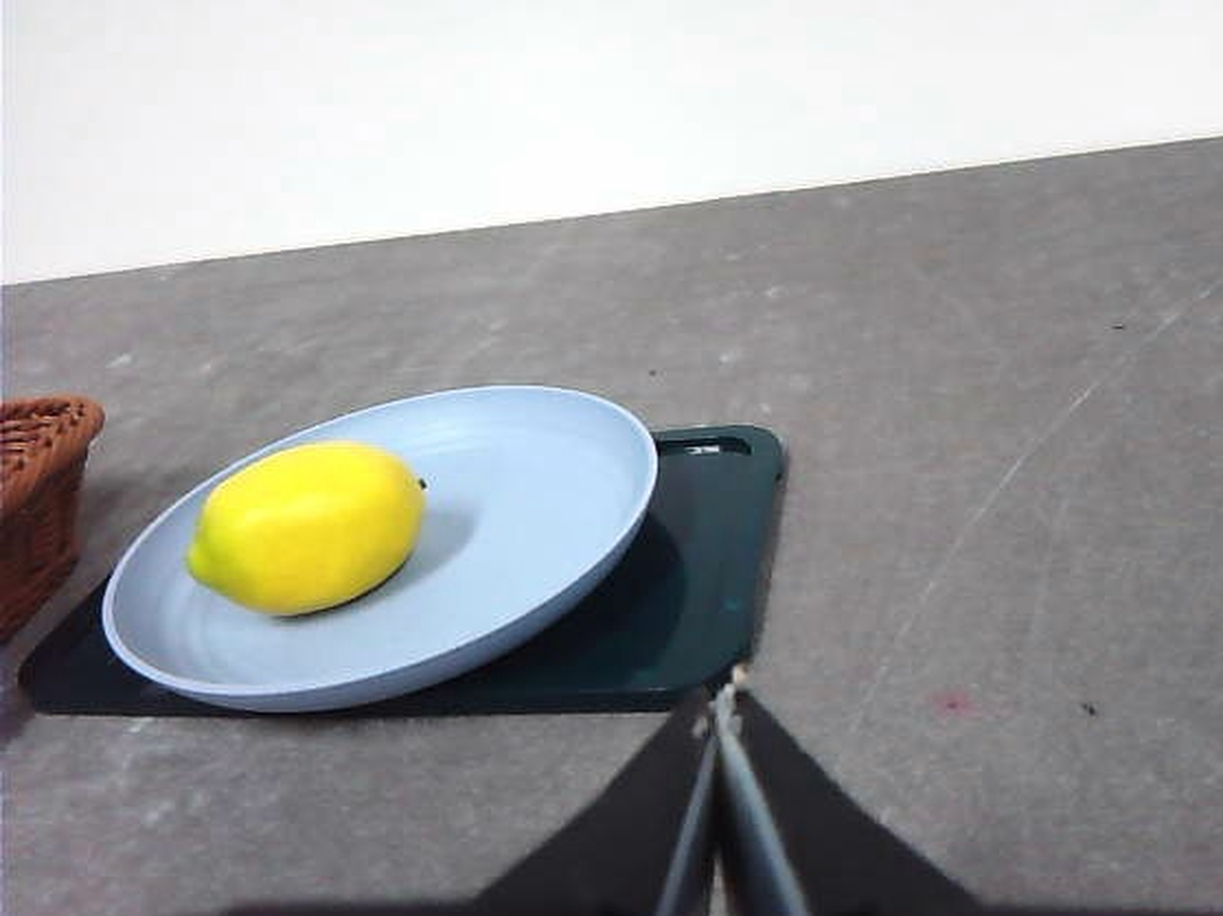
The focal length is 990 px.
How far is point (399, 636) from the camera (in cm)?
34.5
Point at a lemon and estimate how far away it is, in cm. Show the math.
Pixel: (314, 524)
Opposite edges: (285, 449), (324, 607)
Span in the image = √((324 − 285)² + (607 − 449)²) = 163 px
True span ≈ 5.8 cm
Depth = focal length × true span / span in the image = 990 × 5.8 / 163 = 35.2 cm
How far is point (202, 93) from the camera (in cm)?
74.0
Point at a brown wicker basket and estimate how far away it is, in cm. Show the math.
Pixel: (47, 432)
Opposite edges: (52, 397), (52, 594)
Span in the image = 594 − 397 = 197 px
True span ≈ 8.5 cm
Depth = focal length × true span / span in the image = 990 × 8.5 / 197 = 42.7 cm
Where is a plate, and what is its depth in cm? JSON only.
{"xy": [538, 472], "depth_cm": 41.8}
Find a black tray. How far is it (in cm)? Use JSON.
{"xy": [665, 625], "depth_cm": 33.3}
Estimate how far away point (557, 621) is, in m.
0.34
